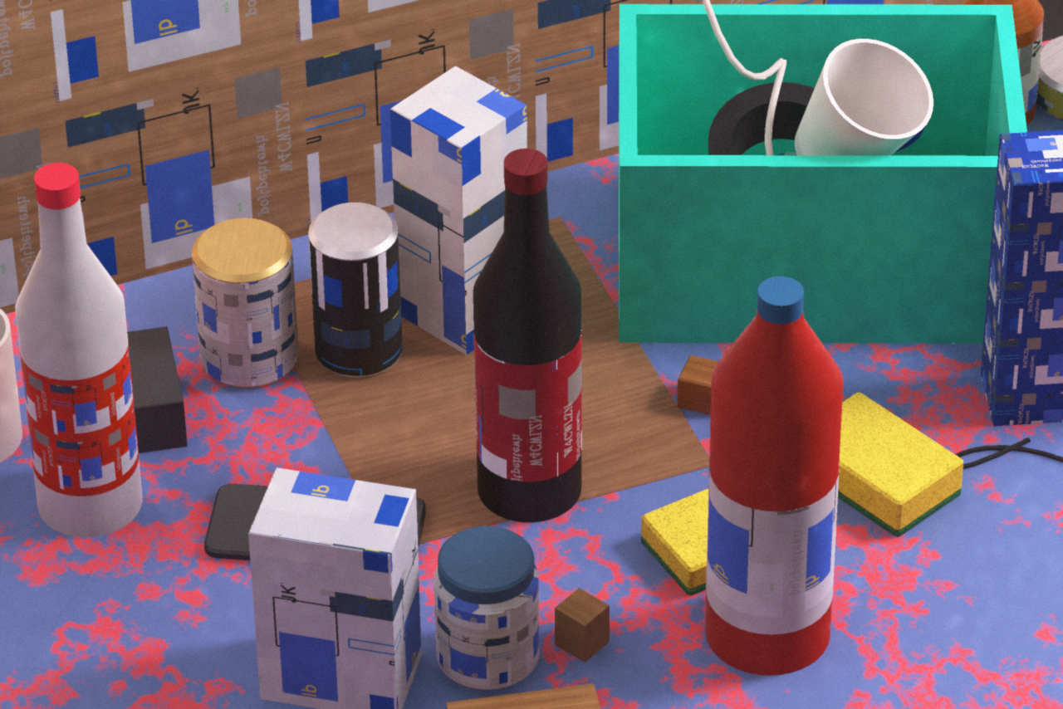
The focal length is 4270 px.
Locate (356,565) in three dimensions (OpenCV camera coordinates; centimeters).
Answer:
(-11.6, 14.1, 284.0)

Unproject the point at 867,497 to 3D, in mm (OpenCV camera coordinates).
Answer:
(241, 103, 3068)

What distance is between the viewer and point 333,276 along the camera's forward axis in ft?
10.29

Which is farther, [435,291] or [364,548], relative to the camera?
[435,291]

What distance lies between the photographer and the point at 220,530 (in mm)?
3064

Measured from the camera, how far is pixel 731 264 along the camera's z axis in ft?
10.43

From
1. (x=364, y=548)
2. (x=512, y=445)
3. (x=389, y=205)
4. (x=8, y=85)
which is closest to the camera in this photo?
(x=364, y=548)

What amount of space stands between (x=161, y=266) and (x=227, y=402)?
59.1 centimetres

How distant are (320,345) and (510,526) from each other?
0.23 metres

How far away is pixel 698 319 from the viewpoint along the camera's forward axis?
3214mm

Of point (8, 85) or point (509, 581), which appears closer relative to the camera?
point (509, 581)

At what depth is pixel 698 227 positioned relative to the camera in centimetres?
315.5

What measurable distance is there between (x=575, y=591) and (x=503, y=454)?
0.415 ft

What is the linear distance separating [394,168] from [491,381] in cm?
23.4

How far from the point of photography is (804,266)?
317.9 cm

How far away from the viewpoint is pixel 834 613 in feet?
9.87

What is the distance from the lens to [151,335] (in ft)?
10.41
